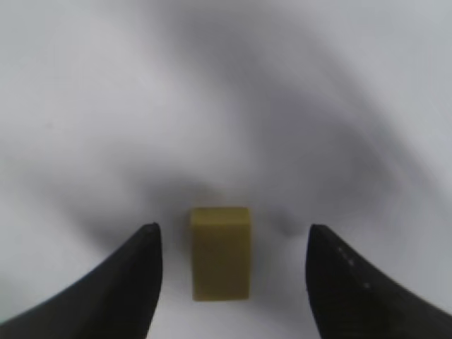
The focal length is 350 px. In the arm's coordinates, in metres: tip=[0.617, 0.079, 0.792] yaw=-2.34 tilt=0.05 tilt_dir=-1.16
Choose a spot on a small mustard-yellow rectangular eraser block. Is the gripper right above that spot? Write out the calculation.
Small mustard-yellow rectangular eraser block: pixel (220, 263)
Spot straight below the gripper: (232, 245)
Error right in the image: about -0.004 m
Error up in the image: about -0.007 m
Image right, in the arm's axes = (cos(yaw), sin(yaw)) = (cos(-2.34), sin(-2.34)) = (-0.696, -0.718)
Image up, in the arm's axes = (-sin(yaw), cos(yaw)) = (0.718, -0.696)
Move = error right * image right + error up * image up = -0.004 * (-0.696, -0.718) + (-0.007) * (0.718, -0.696) = (-0.002, 0.008) m
Goal = tip + move = (0.617, 0.079) + (-0.002, 0.008) = (0.615, 0.087) m
Distance to move = sqrt((-0.002)^2 + 0.008^2) = 0.008 m
Lined up (within 0.02 m)? 0.008 < 0.02, so yes
